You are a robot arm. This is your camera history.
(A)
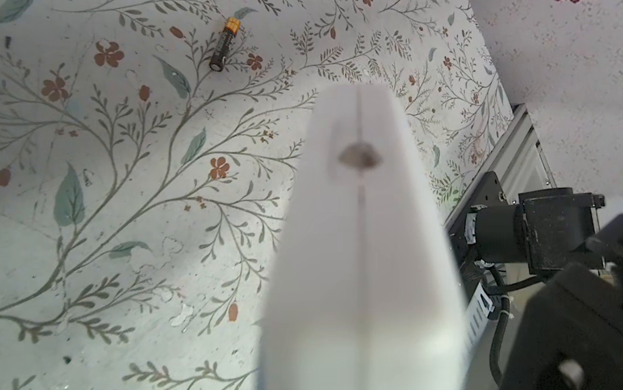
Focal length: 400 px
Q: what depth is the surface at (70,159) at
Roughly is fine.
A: The camera is 0.24 metres from the surface at (70,159).
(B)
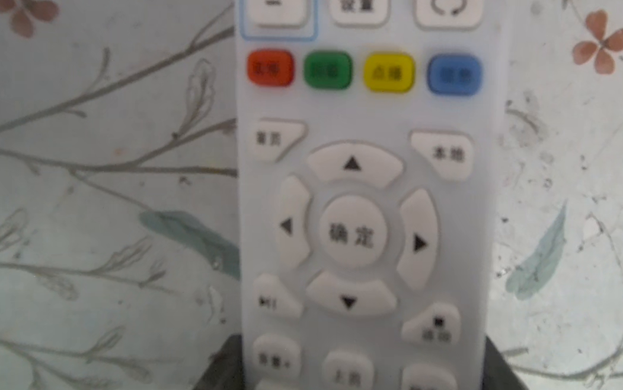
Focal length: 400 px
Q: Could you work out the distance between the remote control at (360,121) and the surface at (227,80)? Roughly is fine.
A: Roughly 0.04 metres in a straight line.
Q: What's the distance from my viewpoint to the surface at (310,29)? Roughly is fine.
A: It's about 0.07 metres away.
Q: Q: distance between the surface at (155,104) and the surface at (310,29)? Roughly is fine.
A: Approximately 0.04 metres.
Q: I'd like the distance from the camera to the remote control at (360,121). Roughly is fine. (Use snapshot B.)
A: That's 0.07 metres.
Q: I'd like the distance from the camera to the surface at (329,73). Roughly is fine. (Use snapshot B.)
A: Looks like 0.07 metres.
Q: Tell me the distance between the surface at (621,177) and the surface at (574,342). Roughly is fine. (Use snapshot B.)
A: approx 0.05 metres
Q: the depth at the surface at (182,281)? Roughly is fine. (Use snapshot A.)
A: 0.27 metres.
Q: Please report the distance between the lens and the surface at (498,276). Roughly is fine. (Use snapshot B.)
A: Somewhere near 0.10 metres.
